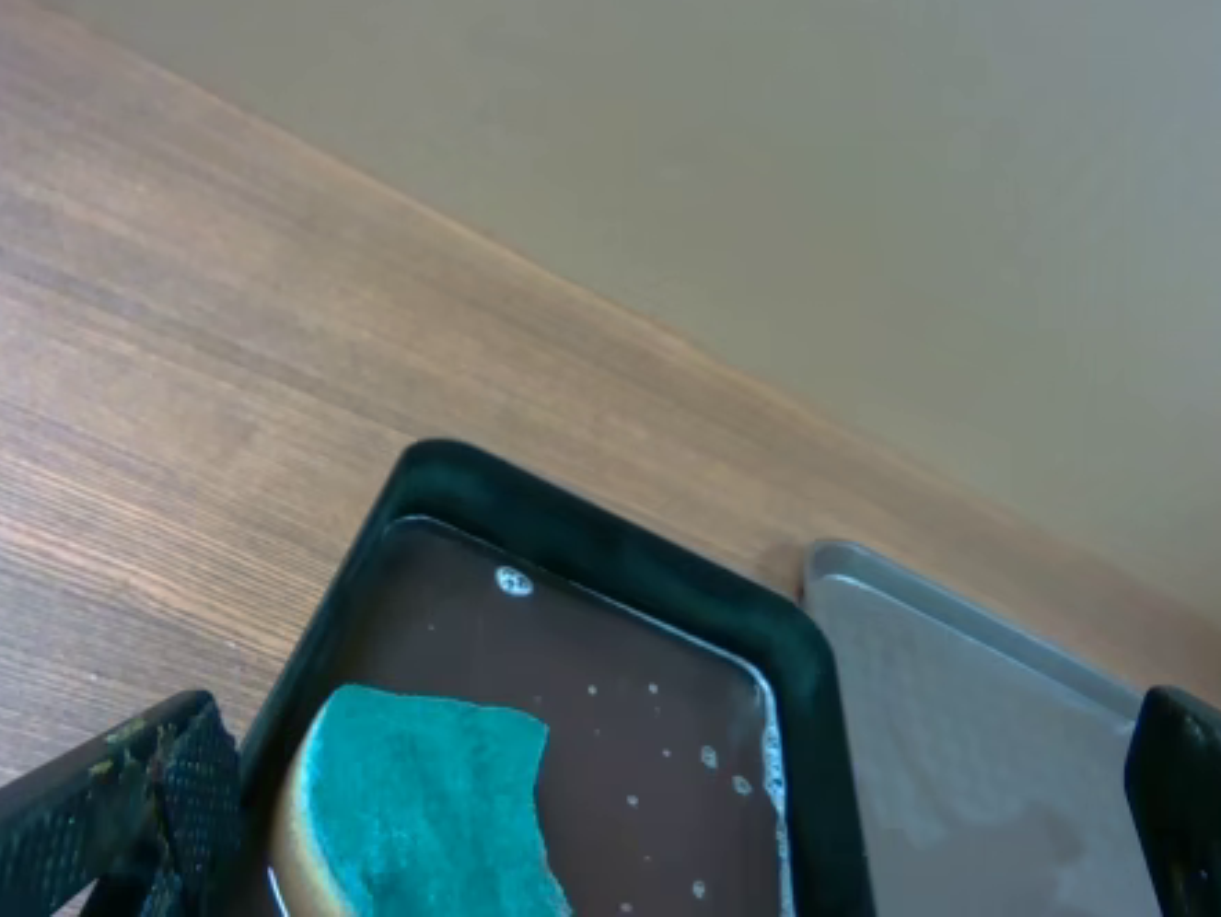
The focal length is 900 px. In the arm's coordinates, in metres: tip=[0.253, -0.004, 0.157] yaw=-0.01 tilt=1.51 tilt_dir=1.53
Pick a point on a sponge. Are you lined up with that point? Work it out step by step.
Sponge: at (401, 824)
Where the gripper would land, going straight down: below the picture
Offset right in the picture ≈ 0.001 m
Offset up in the picture ≈ 0.074 m
Picture right, in the arm's axes = (cos(yaw), sin(yaw)) = (cos(-0.01), sin(-0.01)) = (1.000, -0.010)
Picture up, in the arm's axes = (-sin(yaw), cos(yaw)) = (0.010, 1.000)
Move = offset right × picture right + offset up × picture up = 0.001 × (1.000, -0.010) + 0.074 × (0.010, 1.000) = (0.002, 0.074) m
Goal = tip + move = (0.253, -0.004) + (0.002, 0.074) = (0.255, 0.070) m
Distance to move = √(0.002² + 0.074²) = 0.074 m
Lined up (within 0.02 m)? 0.074 ≥ 0.02, so no
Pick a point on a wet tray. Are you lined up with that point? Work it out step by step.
Wet tray: at (506, 600)
Where the gripper would land, going straight down: below the picture
Offset right in the picture ≈ 0.018 m
Offset up in the picture ≈ 0.190 m
Picture right, in the arm's axes = (cos(yaw), sin(yaw)) = (cos(-0.01), sin(-0.01)) = (1.000, -0.010)
Picture up, in the arm's axes = (-sin(yaw), cos(yaw)) = (0.010, 1.000)
Move = offset right × picture right + offset up × picture up = 0.018 × (1.000, -0.010) + 0.190 × (0.010, 1.000) = (0.020, 0.190) m
Goal = tip + move = (0.253, -0.004) + (0.020, 0.190) = (0.273, 0.186) m
Distance to move = √(0.020² + 0.190²) = 0.191 m
Lined up (within 0.02 m)? 0.191 ≥ 0.02, so no
